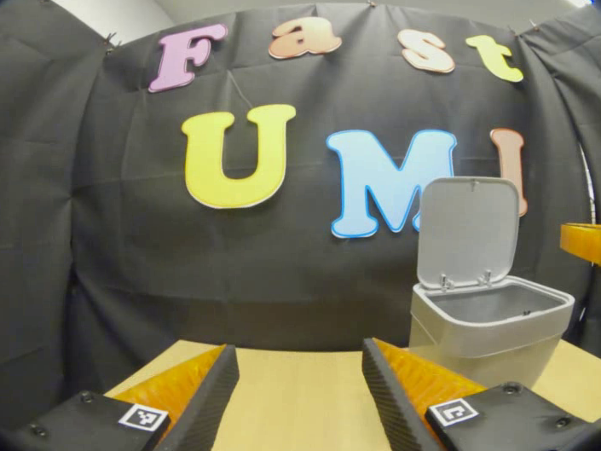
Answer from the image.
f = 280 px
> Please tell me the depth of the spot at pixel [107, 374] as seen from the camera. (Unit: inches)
That's 31.7 in.
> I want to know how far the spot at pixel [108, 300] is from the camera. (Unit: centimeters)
The depth is 80.0 cm.
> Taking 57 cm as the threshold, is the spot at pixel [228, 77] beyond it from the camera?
yes
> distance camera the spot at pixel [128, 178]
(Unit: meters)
About 0.805 m from the camera.
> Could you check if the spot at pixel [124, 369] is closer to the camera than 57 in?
yes
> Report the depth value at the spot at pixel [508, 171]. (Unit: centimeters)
I'd say 73.6 cm.
